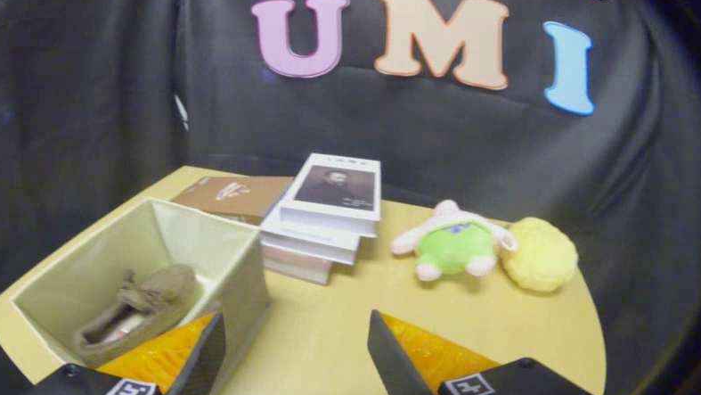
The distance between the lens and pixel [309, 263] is 45.3 cm.
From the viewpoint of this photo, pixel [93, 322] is 24.1 cm away.
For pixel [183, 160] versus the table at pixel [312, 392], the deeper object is pixel [183, 160].
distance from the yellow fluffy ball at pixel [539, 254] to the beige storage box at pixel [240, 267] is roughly 50.4 cm
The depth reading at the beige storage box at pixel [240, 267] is 28.5 cm.
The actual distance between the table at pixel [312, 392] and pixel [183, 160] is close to 97.5 cm.
